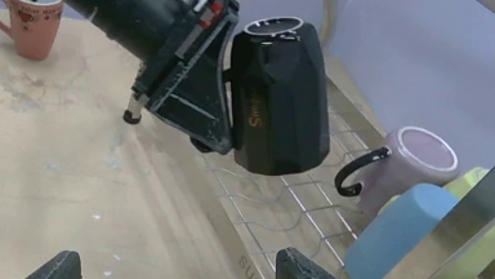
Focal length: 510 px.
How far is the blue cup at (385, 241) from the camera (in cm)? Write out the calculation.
Real size ≈ 11.9 cm
Opposite edges: (349, 277), (440, 187)
Size in the image = √((440 − 349)² + (277 − 187)²) = 128 px
Depth = focal length × real size ÷ size in the image = 510 × 11.9 ÷ 128 = 47.4 cm
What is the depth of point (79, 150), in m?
0.598
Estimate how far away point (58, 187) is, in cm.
54.9
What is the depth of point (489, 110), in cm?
64.9
